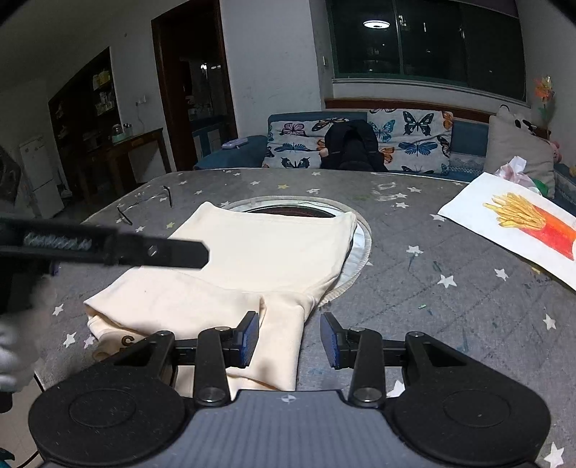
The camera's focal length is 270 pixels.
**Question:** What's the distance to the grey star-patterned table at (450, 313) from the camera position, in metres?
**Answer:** The grey star-patterned table at (450, 313) is at a depth of 0.23 m.

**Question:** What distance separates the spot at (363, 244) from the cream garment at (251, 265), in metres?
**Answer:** Straight-line distance, the spot at (363, 244) to the cream garment at (251, 265): 0.15 m.

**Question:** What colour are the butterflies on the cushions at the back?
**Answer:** Dark blue or black

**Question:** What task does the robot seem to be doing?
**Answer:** Folding a garment

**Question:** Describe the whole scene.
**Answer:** A black gripper reaches over a table that has a partly folded piece of clothing lying on it, with another black arm coming in from the left. Behind the table is a seating area with butterfly-patterned cushions beneath a wide window. A dark-framed doorway and some shelving are at the back left.

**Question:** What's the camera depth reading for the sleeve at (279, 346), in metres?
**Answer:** The camera sees the sleeve at (279, 346) at a depth of 0.22 m.

